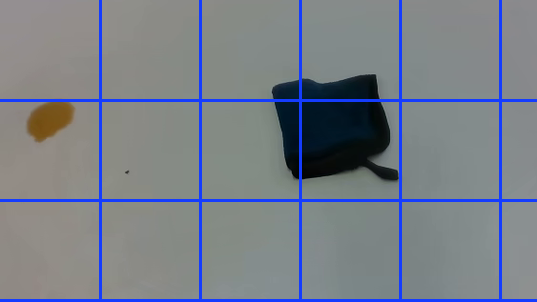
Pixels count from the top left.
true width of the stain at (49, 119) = 5.4 cm
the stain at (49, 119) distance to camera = 62.4 cm
